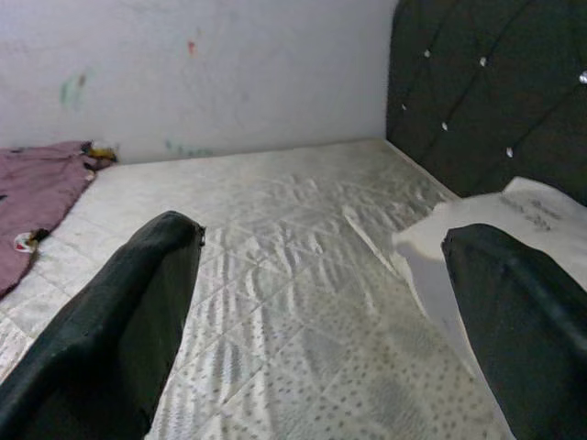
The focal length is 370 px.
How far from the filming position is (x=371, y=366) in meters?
0.580

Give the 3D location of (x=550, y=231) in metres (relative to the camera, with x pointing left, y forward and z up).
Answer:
(-0.390, 0.566, -0.021)

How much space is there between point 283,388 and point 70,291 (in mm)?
515

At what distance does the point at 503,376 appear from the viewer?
0.079m

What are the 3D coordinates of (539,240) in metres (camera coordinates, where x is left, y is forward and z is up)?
(-0.364, 0.551, -0.034)

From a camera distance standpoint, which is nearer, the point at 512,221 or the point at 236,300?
the point at 512,221

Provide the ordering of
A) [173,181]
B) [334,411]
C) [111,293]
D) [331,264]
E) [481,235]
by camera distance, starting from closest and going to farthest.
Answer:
[111,293] → [481,235] → [334,411] → [331,264] → [173,181]

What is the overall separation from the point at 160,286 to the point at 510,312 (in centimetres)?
7.0

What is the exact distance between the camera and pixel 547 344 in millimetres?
65

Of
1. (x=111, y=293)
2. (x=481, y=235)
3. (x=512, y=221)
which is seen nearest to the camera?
(x=111, y=293)

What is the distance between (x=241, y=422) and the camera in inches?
20.04

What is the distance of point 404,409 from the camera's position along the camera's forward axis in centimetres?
51.8

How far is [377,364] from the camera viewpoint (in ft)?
1.915

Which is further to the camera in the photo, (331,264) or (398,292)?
(331,264)

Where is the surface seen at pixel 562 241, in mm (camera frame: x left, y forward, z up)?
(-389, 540, -34)

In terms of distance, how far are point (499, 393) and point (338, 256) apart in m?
0.760

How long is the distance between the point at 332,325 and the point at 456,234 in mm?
587

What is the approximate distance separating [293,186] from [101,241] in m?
0.558

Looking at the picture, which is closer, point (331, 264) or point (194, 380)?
point (194, 380)

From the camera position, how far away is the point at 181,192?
3.844 ft

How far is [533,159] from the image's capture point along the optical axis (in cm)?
76.3

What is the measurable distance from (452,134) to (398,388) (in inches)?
29.03

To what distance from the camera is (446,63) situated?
1013 millimetres
